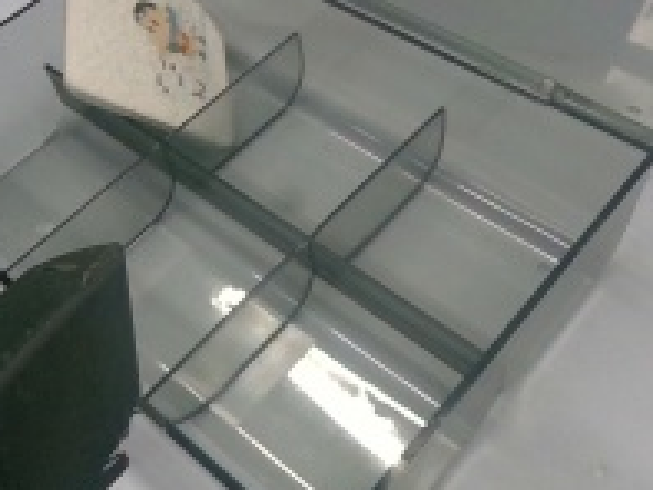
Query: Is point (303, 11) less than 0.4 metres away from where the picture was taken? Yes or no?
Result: Yes
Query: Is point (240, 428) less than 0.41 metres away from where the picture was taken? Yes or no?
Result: Yes
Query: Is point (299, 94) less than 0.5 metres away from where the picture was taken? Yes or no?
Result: Yes
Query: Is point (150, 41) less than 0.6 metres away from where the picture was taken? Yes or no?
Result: Yes
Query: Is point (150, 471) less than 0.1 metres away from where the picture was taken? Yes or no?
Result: No
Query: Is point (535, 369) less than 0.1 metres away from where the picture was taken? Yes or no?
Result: No
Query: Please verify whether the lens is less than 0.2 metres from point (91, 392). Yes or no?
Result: Yes
